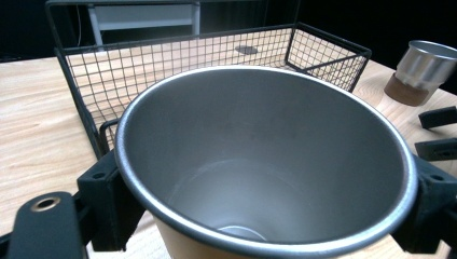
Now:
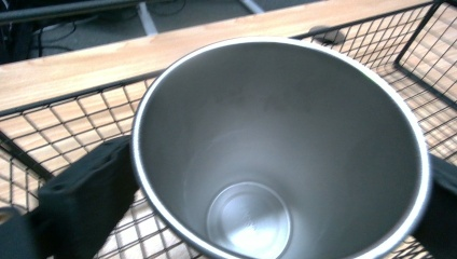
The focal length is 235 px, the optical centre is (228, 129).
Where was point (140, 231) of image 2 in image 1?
hidden
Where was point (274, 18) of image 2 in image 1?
[212, 41]
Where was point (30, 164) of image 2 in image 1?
[73, 88]
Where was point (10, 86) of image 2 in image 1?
[32, 72]
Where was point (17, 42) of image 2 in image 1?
out of view
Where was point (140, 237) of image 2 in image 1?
hidden
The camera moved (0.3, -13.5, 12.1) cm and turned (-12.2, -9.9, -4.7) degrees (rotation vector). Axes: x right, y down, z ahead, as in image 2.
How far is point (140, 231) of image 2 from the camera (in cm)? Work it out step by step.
Match in image 1: hidden, so can't triangulate
Depth ≈ 15.5 cm
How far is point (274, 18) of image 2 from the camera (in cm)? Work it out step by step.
Match in image 1: (212, 41)
Lens distortion: small
Without the rotation = (212, 41) rotated by (12.2, 9.9, 4.7) degrees = (264, -22)
Disparity in y = -22 − 18 = -40 px
Pixels from centre = -22 − 129 = -151 px
Depth = (focal length × move down − pixels from centre × move ahead) ÷ disparity = (235 × (-13.5) − (-151) × 12.1) ÷ (-40) = (-3172.5 − (-1827.1)) ÷ (-40) = -1345.4 ÷ (-40) = 33.6 cm
